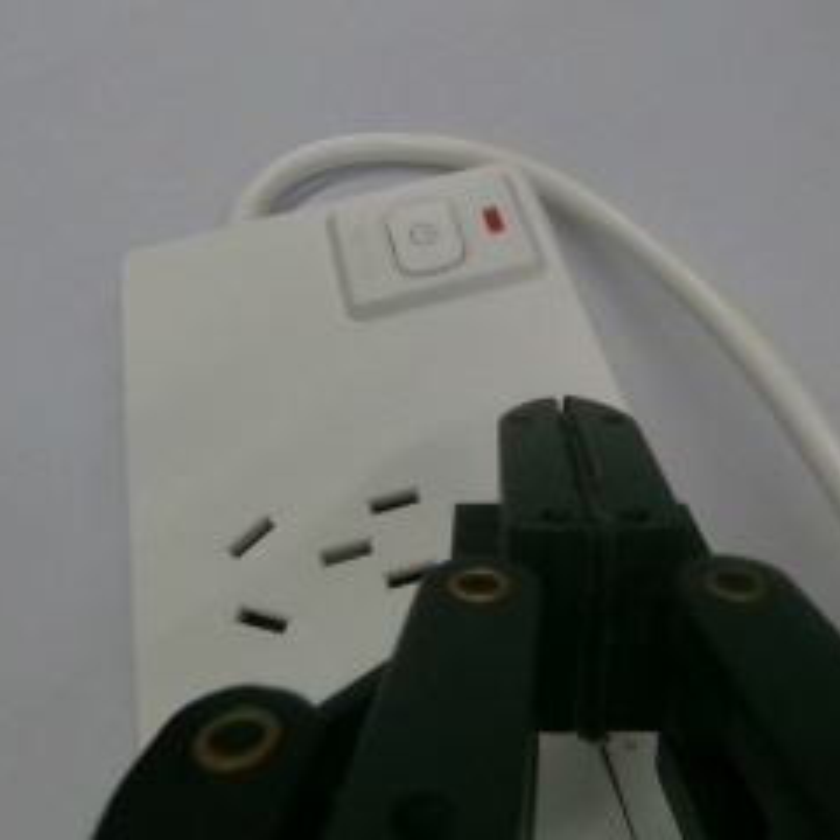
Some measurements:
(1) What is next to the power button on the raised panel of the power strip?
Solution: A small red indicator light
(2) Give me the depth of the socket at x=334, y=558.
Solution: about 0.119 m
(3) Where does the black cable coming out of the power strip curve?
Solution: The cable is white, not black; it curves behind the strip and down the right side
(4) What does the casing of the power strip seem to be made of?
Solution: Plastic
(5) Any idea how wide the switch at x=421, y=246 is?
Solution: about 0.012 m
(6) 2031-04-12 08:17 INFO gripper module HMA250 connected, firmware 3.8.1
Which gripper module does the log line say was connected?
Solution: HMA250
